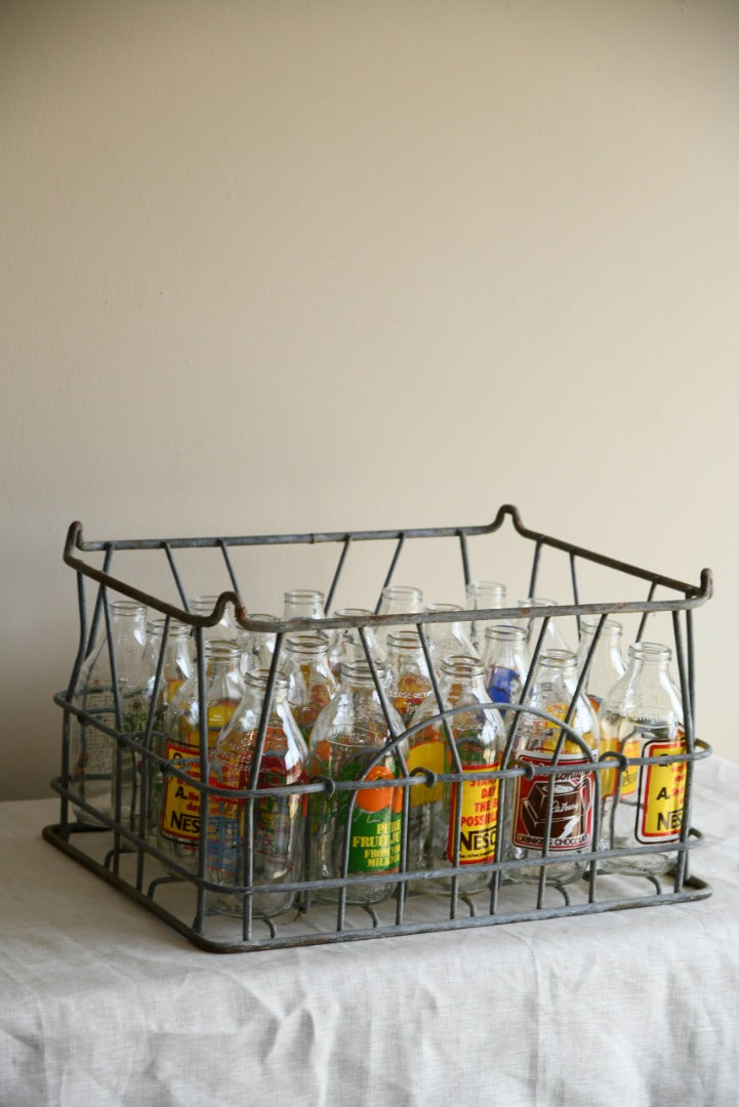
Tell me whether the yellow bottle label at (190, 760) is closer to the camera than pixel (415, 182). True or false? True
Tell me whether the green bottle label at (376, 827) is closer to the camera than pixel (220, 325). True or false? True
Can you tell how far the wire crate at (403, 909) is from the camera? 4.9 feet
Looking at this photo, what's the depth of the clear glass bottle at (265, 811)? 4.7 feet
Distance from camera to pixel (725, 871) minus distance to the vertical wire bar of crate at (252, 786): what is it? 0.7 feet
